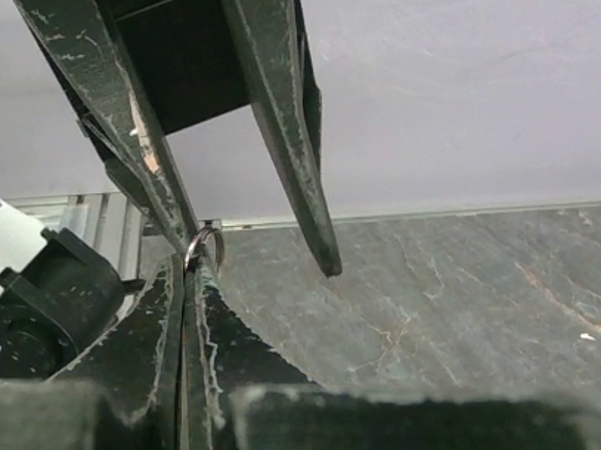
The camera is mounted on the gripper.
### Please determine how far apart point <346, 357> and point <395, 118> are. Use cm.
30 cm.

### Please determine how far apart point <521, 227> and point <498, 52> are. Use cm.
19 cm.

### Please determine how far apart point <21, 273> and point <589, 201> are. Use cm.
61 cm.

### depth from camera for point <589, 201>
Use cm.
75 cm.

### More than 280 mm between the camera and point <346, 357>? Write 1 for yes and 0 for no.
1

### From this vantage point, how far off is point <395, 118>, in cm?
73 cm.

